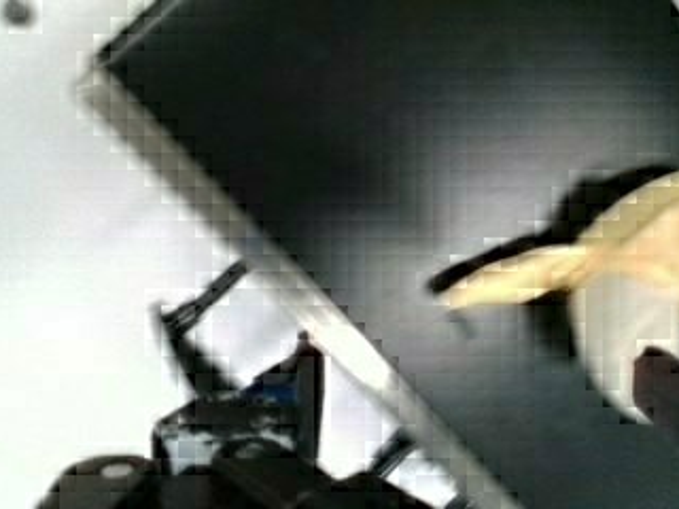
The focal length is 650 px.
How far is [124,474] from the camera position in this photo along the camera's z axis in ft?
0.308

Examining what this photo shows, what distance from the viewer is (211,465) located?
0.333ft

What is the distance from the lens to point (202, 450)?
10.8 centimetres

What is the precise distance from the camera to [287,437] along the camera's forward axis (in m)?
0.111

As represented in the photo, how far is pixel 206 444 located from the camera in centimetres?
10.8

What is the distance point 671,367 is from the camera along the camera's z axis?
0.152 m
